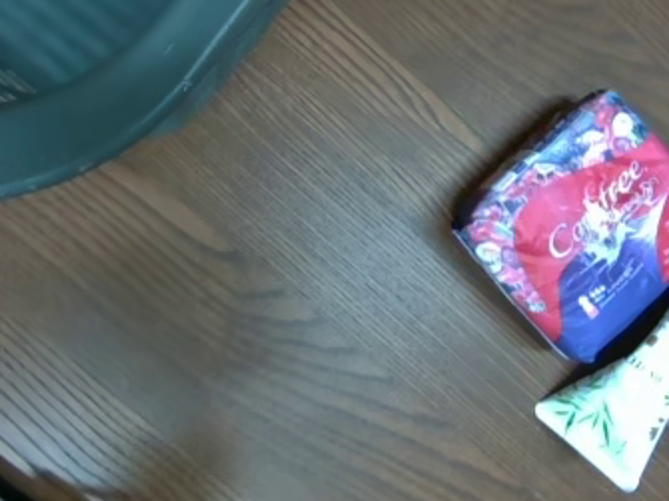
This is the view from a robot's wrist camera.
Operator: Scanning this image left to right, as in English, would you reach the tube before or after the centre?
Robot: after
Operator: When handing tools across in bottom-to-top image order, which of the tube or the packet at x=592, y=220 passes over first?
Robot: the tube
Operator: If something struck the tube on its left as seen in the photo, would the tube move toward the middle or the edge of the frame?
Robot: the edge
